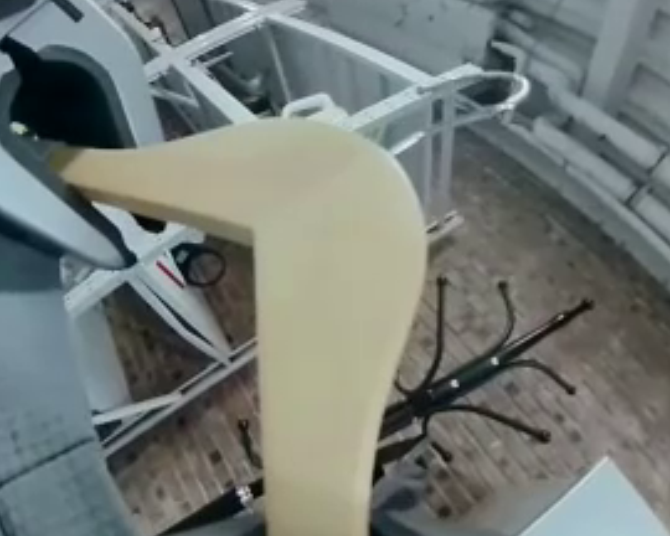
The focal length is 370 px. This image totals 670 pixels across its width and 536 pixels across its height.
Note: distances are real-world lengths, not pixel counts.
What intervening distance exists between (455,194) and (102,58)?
159.1 cm

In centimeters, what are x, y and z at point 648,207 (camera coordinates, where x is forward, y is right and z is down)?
(110.3, 110.0, -24.6)

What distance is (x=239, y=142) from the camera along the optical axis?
0.411 feet

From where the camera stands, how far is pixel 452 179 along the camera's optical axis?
1632mm

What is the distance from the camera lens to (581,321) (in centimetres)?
118.4

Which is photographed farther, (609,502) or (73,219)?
(609,502)

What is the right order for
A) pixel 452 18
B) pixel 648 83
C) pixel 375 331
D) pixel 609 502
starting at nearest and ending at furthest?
pixel 375 331 < pixel 609 502 < pixel 648 83 < pixel 452 18

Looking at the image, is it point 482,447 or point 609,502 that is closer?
point 609,502

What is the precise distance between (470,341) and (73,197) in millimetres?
1253

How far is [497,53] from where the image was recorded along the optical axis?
1471 mm

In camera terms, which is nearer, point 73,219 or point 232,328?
point 73,219

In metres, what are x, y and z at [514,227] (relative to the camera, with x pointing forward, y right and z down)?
(1.447, 0.728, -0.179)

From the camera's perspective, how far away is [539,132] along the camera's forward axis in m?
1.383

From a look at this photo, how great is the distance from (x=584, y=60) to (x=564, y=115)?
0.919ft

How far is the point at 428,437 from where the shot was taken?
2.159 ft

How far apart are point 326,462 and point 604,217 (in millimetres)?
1751

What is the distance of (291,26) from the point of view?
127.8cm

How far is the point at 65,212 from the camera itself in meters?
0.123

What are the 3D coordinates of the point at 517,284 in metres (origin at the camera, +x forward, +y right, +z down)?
(1.305, 0.673, 0.048)

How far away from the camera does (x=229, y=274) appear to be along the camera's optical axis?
152.5cm

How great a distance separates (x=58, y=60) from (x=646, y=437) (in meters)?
1.507

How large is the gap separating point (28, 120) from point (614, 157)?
1.625 metres

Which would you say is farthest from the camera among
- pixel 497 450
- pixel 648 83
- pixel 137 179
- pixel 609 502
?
pixel 648 83
